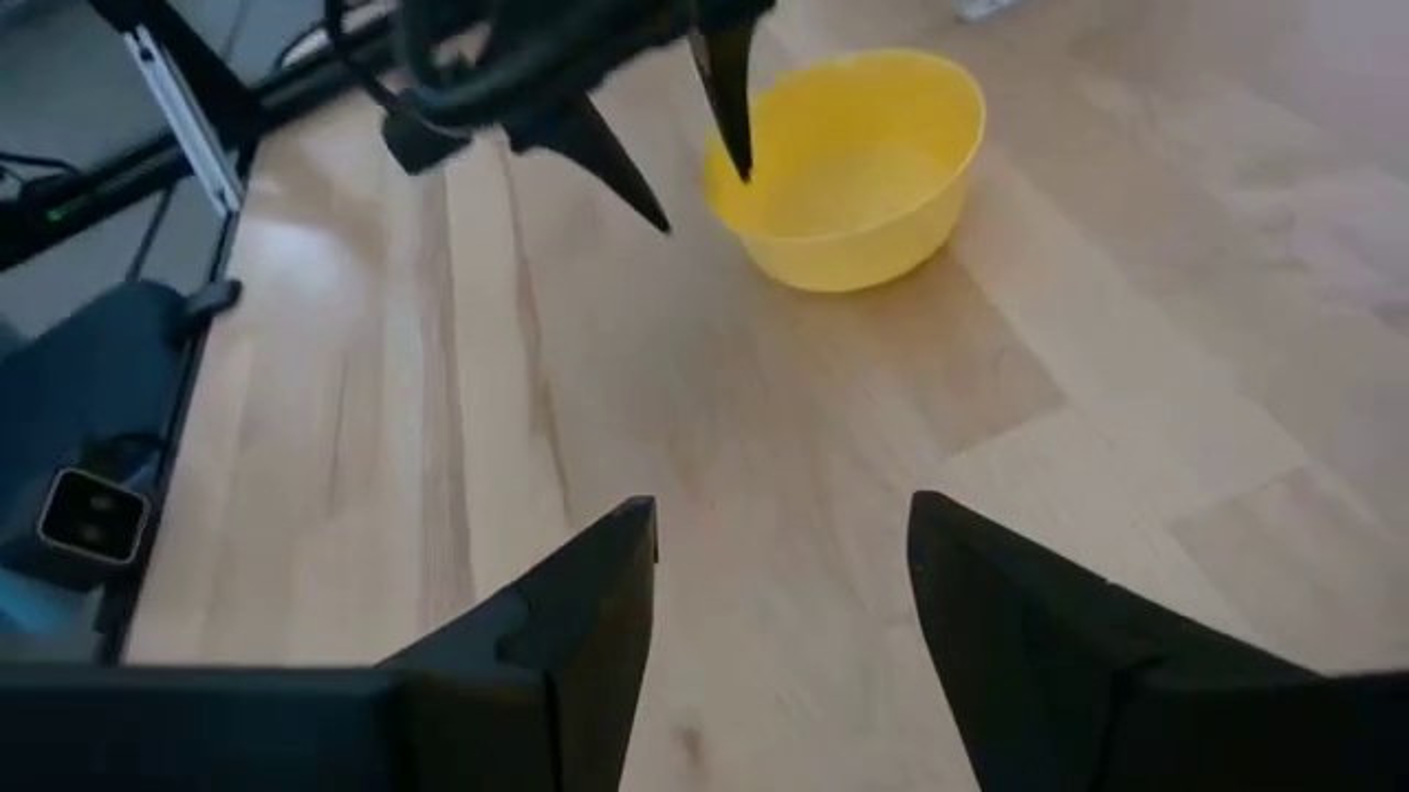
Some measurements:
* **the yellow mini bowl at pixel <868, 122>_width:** 11.6cm.
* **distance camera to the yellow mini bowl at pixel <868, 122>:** 33.8cm.
